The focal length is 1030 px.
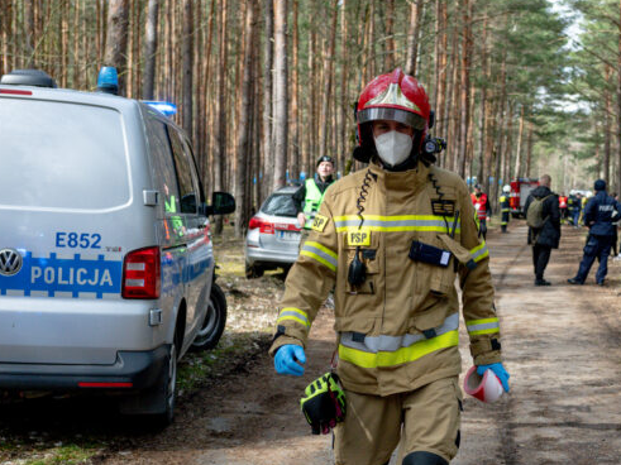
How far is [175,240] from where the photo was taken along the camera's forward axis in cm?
730

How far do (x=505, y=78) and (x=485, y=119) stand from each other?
4653 millimetres

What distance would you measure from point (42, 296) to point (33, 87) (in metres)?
1.33

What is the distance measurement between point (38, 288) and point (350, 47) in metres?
36.4

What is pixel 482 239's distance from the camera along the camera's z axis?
436cm

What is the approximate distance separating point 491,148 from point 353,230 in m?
67.3

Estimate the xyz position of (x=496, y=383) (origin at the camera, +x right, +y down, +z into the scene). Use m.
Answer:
(0.75, 0.61, 4.08)

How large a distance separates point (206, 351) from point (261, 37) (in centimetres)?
2187

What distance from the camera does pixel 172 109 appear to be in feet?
28.3

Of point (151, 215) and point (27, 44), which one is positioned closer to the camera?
point (151, 215)

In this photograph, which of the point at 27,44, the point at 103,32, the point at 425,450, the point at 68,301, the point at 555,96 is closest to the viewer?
the point at 425,450

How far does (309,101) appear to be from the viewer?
51247 millimetres

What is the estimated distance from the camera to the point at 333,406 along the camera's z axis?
4.00 metres

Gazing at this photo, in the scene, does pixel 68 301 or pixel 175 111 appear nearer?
pixel 68 301

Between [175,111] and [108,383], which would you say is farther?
[175,111]

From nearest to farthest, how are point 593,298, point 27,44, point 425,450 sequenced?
1. point 425,450
2. point 593,298
3. point 27,44

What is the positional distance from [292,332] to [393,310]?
0.42 m

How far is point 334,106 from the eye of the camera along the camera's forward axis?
1843 inches

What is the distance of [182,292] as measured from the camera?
765cm

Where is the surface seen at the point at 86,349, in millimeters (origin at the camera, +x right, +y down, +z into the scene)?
(-1351, 713, 6334)

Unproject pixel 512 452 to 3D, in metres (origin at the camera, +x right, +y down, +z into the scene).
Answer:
(1.33, 1.45, 6.61)

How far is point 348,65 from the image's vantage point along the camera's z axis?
41.8 metres

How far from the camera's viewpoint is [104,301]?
20.9ft
